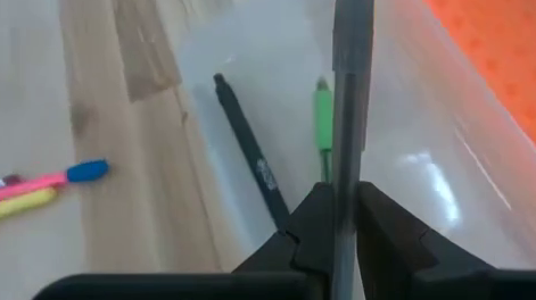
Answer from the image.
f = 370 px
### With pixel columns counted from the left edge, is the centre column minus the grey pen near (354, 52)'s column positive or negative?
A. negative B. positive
A. negative

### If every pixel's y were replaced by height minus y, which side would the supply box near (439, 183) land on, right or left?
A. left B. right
B. right

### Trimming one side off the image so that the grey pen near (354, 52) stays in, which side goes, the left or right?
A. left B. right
A. left

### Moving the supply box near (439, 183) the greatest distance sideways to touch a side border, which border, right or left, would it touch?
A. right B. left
B. left

